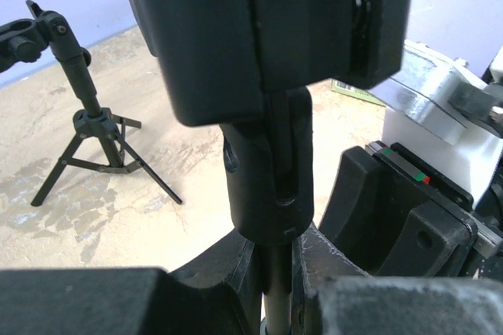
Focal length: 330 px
How far forward of the tool tip is the small tripod stand at [15, 43], along the tool axis?
(a) 67 millimetres (b) 140 millimetres (c) 203 millimetres (d) 97 millimetres
-> b
Determine if the small tripod stand at [15, 43] is positioned left of the end effector.
(a) Yes (b) No
-> a
